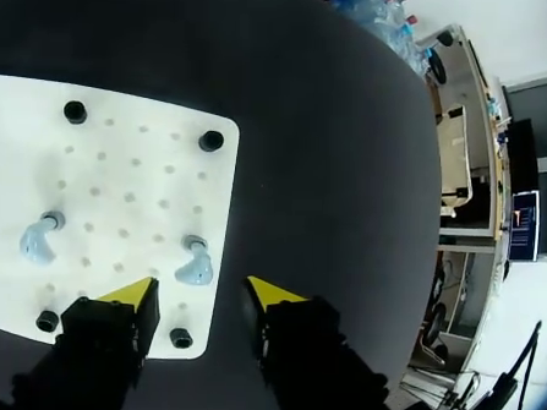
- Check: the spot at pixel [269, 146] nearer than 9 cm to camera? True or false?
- False
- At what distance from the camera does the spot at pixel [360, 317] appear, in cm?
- Maybe 25 cm.
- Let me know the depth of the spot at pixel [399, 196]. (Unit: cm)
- Roughly 28 cm.
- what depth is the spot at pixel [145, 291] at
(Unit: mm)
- About 90 mm.
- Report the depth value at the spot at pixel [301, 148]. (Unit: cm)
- About 20 cm.
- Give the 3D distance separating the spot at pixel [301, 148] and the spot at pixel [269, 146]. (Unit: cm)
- Around 3 cm.
